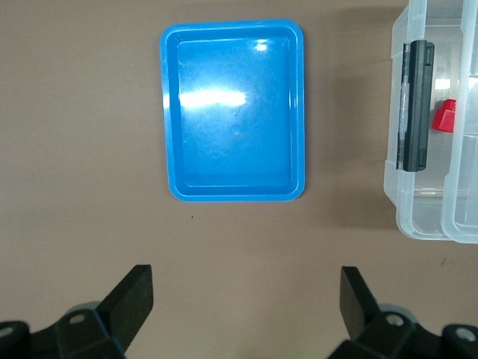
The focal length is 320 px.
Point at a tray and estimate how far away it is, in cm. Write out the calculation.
Location: (234, 111)
Endpoints: (231, 22), (239, 201)
Span in pixels = √((239 − 231)² + (201 − 22)²) = 179 px
Physical span ≈ 33.0 cm
Depth = focal length × physical span ÷ span in pixels = 320 × 33.0 ÷ 179 = 59.0 cm
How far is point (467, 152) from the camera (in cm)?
60.8
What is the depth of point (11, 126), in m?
0.652
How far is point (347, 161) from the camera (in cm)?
62.5
